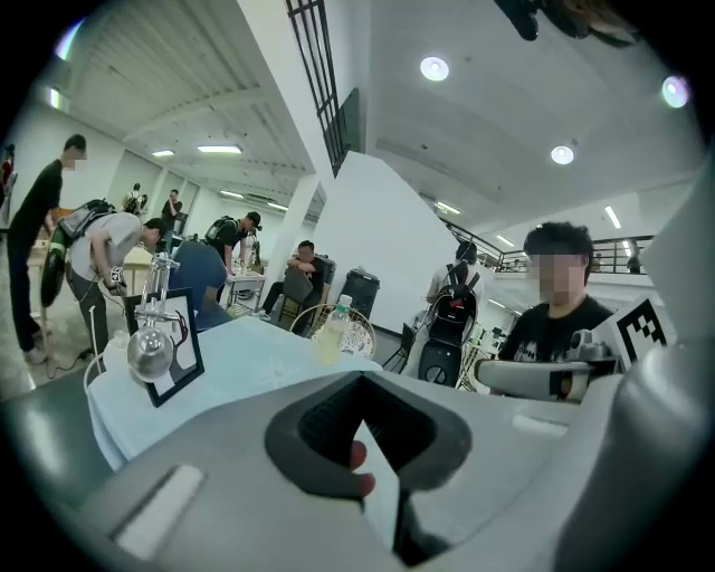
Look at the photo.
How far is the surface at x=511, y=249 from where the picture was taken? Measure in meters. I'd say 4.72 meters.
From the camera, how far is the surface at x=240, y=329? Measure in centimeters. The depth is 52 centimeters.
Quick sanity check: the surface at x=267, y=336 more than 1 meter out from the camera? no
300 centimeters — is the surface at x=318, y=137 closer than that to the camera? yes
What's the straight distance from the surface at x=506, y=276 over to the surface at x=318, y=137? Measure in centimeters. Estimated: 625 centimeters.
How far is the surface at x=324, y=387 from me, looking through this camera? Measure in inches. I'd say 3 inches.
